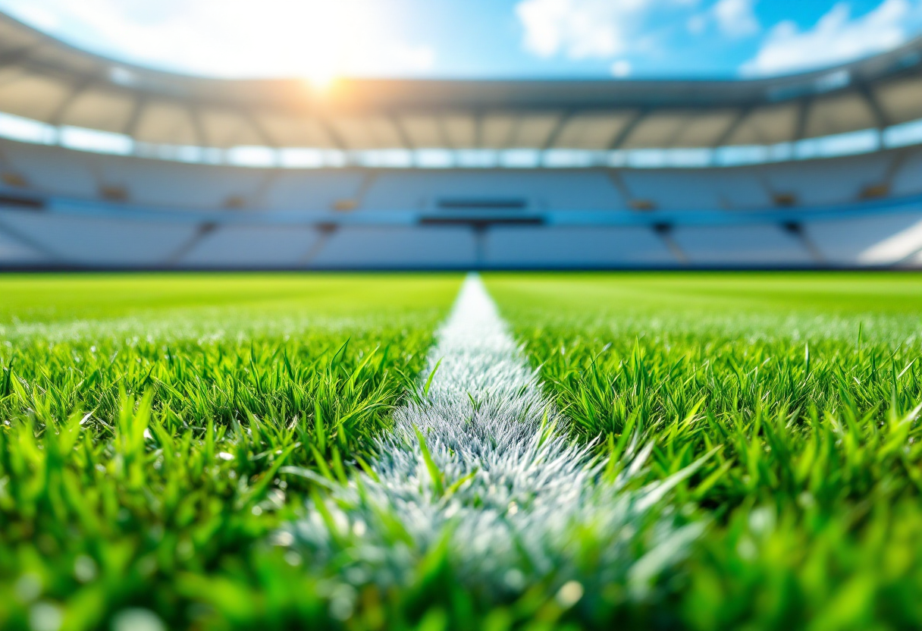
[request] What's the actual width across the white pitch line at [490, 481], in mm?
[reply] 120 millimeters.
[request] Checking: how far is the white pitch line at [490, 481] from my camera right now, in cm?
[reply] 18.8 centimeters.
